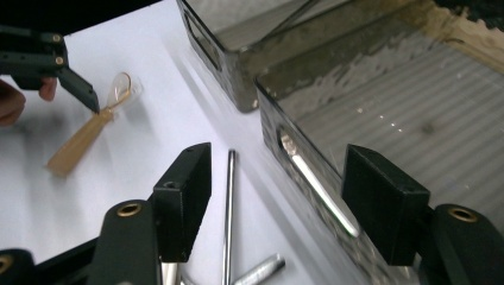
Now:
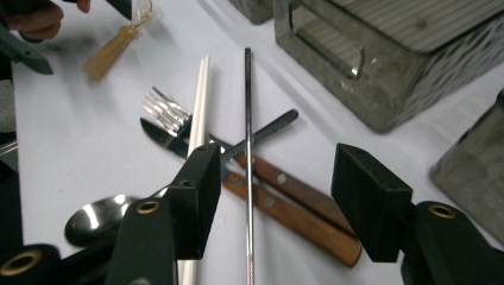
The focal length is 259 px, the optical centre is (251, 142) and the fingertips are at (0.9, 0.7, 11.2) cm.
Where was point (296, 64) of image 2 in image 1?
[285, 175]
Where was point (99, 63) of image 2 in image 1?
[65, 160]
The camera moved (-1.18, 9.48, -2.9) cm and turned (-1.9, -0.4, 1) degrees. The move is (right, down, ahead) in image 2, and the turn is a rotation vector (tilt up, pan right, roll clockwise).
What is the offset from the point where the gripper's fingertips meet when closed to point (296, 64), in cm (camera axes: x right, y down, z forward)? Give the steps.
Same point in image 1: (285, 175)
Lens distortion: small
With the camera's turn undone = (285, 175) rotated by (1.9, 0.4, -1) degrees = (287, 166)
Disparity in y = 166 - 64 = 102 px
Pixels from centre = 166 - 142 = 24 px
Depth = (focal length * move down - pixels from centre * move ahead) / disparity = (259 * 9.48 - 24 * (-2.9)) / 102 = (2455.32 - (-69.6)) / 102 = 2524.92 / 102 = 24.8 cm
Right of the camera = (x - centre x) * depth / focal length = (296 - 251) * 24.8 / 259 = 4.3 cm
Down from the camera = (y - centre y) * depth / focal length = (64 - 142) * 24.8 / 259 = -7.5 cm
From the fingertips = (right, down, depth) - fingertips = (4.3, -7.5, 24.8) - (0.9, 0.7, 11.2) = (3.4, -8.2, 13.6) cm
If I closed now, would that point be between the fingertips? no
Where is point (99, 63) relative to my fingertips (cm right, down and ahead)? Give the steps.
Same point in image 1: (65, 160)
Lens distortion: small
With the camera's turn undone = (65, 160) rotated by (1.9, 0.4, -1) degrees = (68, 155)
Disparity in y = 155 - 63 = 92 px
Pixels from centre = 155 - 142 = 13 px
Depth = (focal length * move down - pixels from centre * move ahead) / disparity = (259 * 9.48 - 13 * (-2.9)) / 92 = (2455.32 - (-37.7)) / 92 = 2493.02 / 92 = 27.1 cm
Right of the camera: about -16.0 cm
Down from the camera: about -8.4 cm
From the fingertips = (right, down, depth) - fingertips = (-16.0, -8.4, 27.1) - (0.9, 0.7, 11.2) = (-16.9, -9.1, 15.9) cm
If I closed now, would that point be between the fingertips? no
